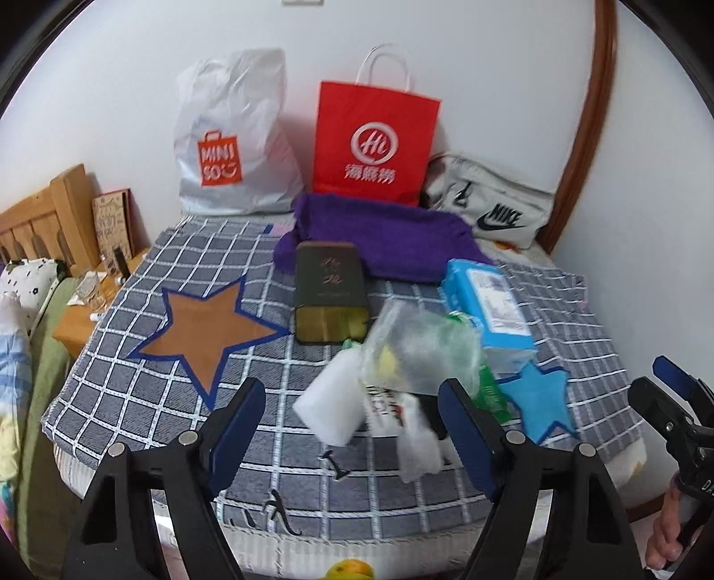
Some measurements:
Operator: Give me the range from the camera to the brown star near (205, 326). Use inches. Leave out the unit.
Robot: 11.7
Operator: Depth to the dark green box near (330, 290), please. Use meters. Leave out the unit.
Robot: 0.282
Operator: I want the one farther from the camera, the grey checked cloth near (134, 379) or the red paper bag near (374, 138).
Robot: red paper bag
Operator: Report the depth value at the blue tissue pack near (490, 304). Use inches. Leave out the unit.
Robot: 12.4
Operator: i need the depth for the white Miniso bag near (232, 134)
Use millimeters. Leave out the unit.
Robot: 344
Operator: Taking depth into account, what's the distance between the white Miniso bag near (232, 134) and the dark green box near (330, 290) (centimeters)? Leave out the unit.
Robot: 32.0
